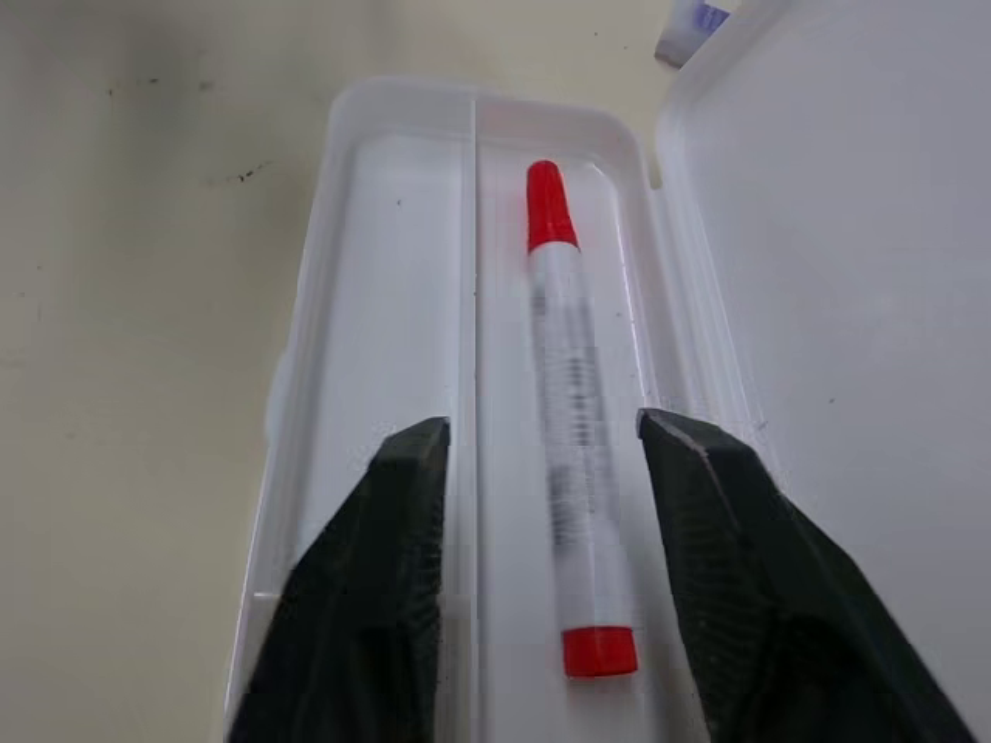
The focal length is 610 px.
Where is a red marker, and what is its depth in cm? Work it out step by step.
Position in the image: (576, 420)
Opposite edges: (541, 421), (604, 416)
Size in the image = √((604 − 541)² + (421 − 416)²) = 63 px
Real size ≈ 1.4 cm
Distance from the camera = focal length × real size ÷ size in the image = 610 × 1.4 ÷ 63 = 13.6 cm
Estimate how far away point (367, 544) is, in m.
0.067
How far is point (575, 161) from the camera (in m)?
0.185
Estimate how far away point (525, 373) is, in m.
0.146
